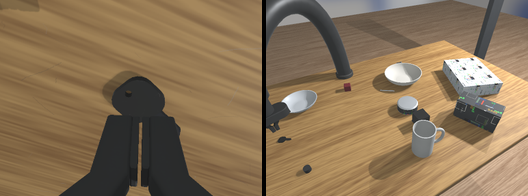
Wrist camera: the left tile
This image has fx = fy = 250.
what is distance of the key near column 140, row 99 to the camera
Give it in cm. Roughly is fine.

13

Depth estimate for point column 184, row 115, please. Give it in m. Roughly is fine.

0.13

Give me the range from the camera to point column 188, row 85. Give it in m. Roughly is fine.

0.12

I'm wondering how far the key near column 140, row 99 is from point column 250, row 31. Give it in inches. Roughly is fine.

2

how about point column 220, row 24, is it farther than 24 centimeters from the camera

Nope

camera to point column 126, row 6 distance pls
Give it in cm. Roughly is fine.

10

